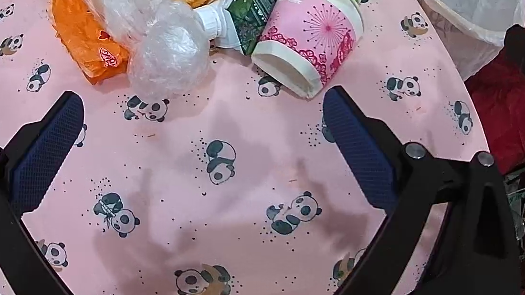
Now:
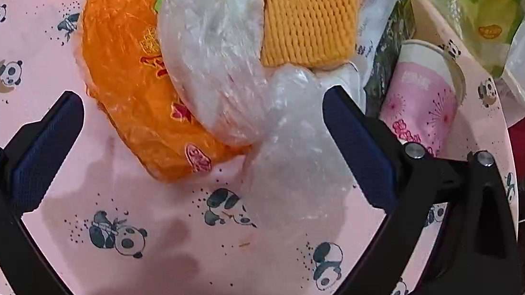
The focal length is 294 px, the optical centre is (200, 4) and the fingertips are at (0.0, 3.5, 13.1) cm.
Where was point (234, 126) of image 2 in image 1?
[133, 39]
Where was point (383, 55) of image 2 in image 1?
out of view
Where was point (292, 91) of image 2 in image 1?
[166, 12]
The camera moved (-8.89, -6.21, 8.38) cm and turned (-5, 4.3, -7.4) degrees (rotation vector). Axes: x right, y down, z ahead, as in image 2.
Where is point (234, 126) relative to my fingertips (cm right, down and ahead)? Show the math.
Same point in image 1: (133, 39)
Lens distortion: small
With the camera's turn undone = (133, 39) rotated by (5, -4.3, 7.4) degrees = (107, 3)
Disparity in x = 107 - 234 = -127 px
Pixels from centre = 107 - 200 = -93 px
Depth = (focal length × move right - pixels from centre × move ahead) / disparity = (294 × (-8.89) - (-93) × 8.38) / (-127) = (-2613.66 - (-779.34)) / (-127) = -1834.32 / (-127) = 14.4 cm
Right of the camera ≈ 1.8 cm
Down from the camera ≈ 6.4 cm
Offset = (right, down, depth) - fingertips = (1.8, 6.4, 14.4) - (0.0, 3.5, 13.1) = (1.8, 2.9, 1.3) cm
Would the fingertips close on that exact spot? no
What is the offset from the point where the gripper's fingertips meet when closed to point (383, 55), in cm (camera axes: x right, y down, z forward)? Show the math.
Same point in image 1: out of view, so can't triangulate
Estimated depth ≈ 16.3 cm
Right of the camera ≈ 11.9 cm
Down from the camera ≈ 3.3 cm
Offset = (right, down, depth) - fingertips = (11.9, 3.3, 16.3) - (0.0, 3.5, 13.1) = (11.9, -0.2, 3.2) cm
Would the fingertips close on that exact spot? no
